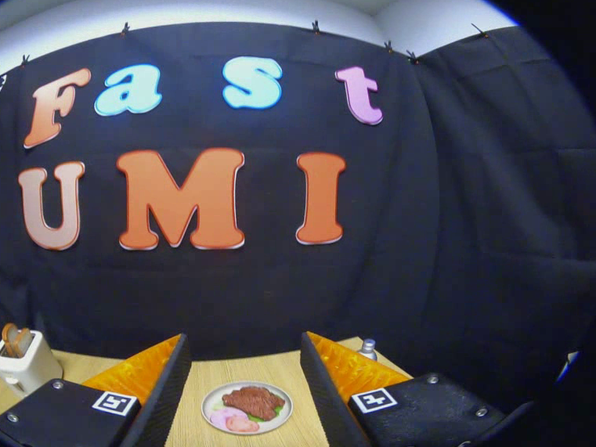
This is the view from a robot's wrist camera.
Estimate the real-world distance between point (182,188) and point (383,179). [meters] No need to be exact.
~0.66 m
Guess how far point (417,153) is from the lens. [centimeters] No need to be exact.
90 cm, roughly.
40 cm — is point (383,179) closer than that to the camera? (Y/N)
N
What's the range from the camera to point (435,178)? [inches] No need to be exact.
37 in from the camera.
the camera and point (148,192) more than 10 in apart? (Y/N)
Y
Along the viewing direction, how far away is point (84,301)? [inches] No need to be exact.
Roughly 23 in.
